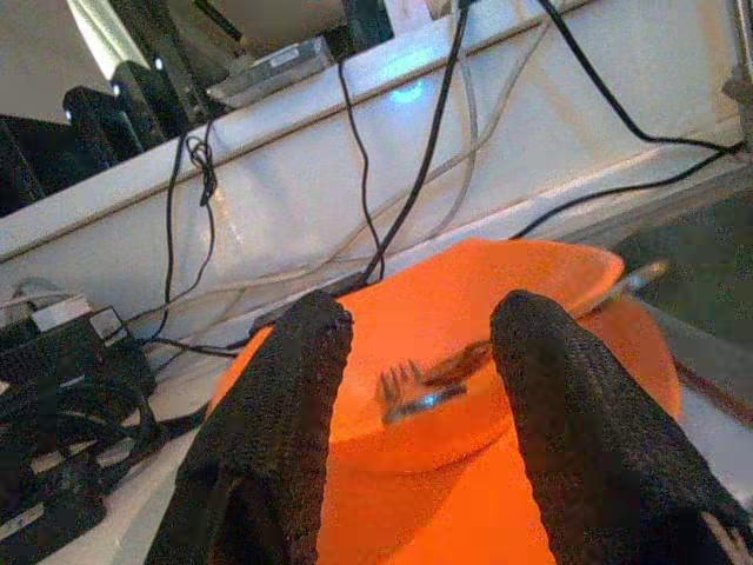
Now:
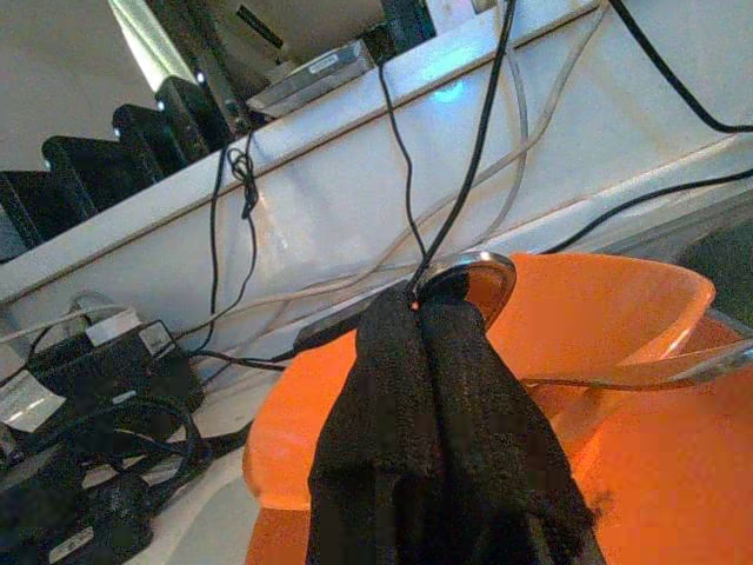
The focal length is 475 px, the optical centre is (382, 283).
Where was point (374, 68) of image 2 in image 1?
[334, 65]
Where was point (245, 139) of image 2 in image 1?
[204, 128]
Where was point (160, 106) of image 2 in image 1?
[115, 91]
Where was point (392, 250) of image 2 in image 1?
[347, 242]
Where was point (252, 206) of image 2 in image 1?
[210, 194]
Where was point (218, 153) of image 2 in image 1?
[176, 140]
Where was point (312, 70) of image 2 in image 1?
[273, 63]
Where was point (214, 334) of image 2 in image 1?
[169, 322]
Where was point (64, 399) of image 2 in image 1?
[7, 385]
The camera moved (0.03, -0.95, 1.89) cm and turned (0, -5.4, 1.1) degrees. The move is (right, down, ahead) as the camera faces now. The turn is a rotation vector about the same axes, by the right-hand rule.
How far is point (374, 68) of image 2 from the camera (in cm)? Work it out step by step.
Same point in image 1: (334, 65)
Lens distortion: small
With the camera's turn undone = (334, 65) rotated by (0, 5.4, -1.1) degrees = (375, 67)
Disparity in x = 375 − 374 = 1 px, too small to triangulate
Depth by eye ≈ 45.1 cm
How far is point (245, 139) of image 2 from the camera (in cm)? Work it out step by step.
Same point in image 1: (204, 128)
Lens distortion: small
With the camera's turn undone = (204, 128) rotated by (0, 5.4, -1.1) degrees = (251, 136)
Disparity in x = 251 − 245 = 6 px, too small to triangulate
Depth by eye ≈ 48.1 cm
